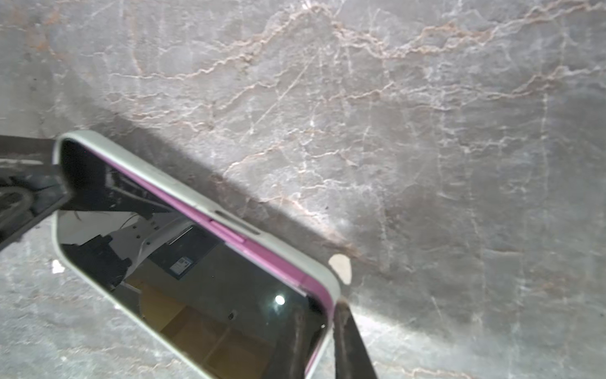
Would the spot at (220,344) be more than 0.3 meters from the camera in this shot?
No
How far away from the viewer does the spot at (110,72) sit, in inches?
5.6 inches
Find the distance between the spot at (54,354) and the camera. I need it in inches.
7.9 inches
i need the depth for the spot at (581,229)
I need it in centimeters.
8.6 centimeters
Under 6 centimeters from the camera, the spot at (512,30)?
No
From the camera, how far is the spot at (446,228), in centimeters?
10.0 centimeters
